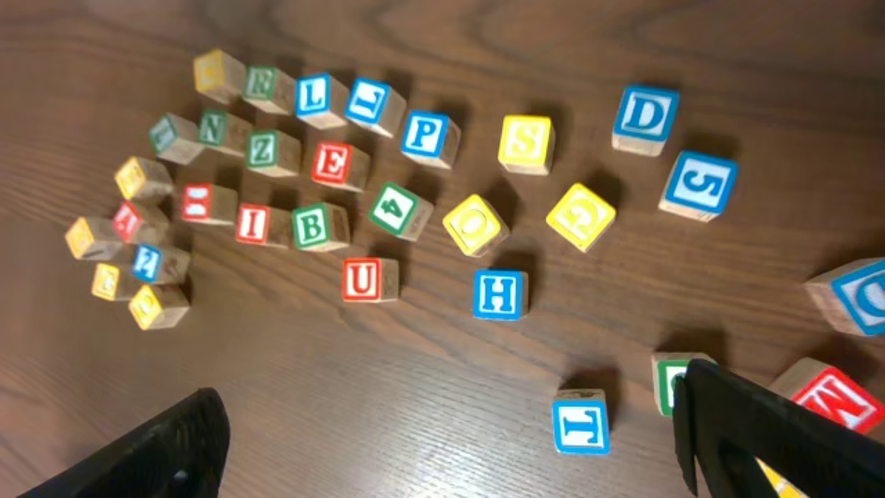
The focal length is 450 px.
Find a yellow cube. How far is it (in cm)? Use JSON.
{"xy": [474, 226], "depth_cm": 29.1}
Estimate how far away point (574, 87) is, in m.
0.305
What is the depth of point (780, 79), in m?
0.263
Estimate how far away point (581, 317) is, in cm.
29.2
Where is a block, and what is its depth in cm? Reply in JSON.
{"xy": [646, 112], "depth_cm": 26.0}
